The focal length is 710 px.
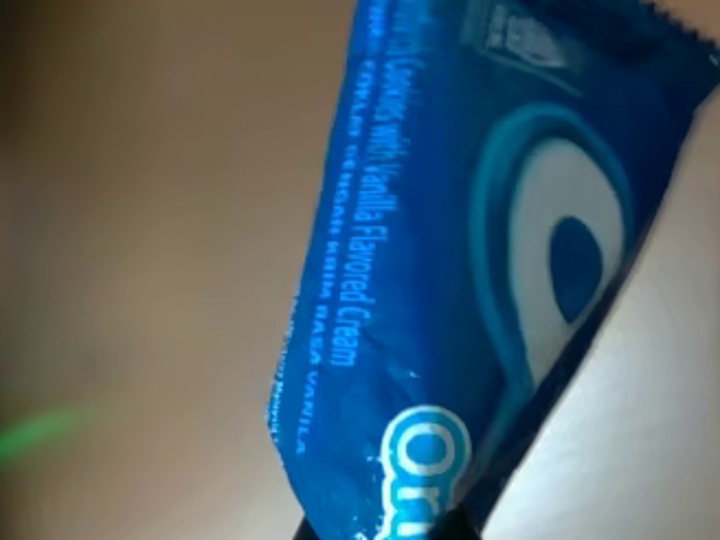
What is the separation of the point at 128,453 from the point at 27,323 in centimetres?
8.1

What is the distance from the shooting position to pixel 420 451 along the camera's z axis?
7.2 cm

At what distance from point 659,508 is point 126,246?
19.4 cm

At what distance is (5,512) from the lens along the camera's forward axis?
330 mm

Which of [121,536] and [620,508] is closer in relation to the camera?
[620,508]

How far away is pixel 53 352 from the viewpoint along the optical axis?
0.965 feet

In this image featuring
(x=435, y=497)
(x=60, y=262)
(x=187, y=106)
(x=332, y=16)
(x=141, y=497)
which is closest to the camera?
(x=435, y=497)

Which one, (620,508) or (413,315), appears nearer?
(413,315)

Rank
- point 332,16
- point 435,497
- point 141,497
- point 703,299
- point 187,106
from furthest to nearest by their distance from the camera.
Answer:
point 141,497
point 187,106
point 332,16
point 703,299
point 435,497

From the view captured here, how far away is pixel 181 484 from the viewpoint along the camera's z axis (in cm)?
24.9

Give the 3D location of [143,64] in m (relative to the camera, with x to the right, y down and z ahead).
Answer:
(-0.073, -0.070, 0.246)

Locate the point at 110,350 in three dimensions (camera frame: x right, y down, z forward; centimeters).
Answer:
(-9.4, 3.0, 26.9)

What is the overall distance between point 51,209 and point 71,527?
13.3 cm

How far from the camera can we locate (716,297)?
0.469ft

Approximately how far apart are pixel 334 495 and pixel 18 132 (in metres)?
0.28

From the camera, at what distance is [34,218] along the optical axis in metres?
0.29

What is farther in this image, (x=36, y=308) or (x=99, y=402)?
(x=36, y=308)

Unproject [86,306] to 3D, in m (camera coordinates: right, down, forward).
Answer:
(-0.106, 0.014, 0.276)

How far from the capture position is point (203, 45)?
0.23 m

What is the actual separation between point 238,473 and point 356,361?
17.2 centimetres

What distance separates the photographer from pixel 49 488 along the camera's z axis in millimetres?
303

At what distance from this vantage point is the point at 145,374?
0.26m

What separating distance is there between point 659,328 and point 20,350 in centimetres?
26.6
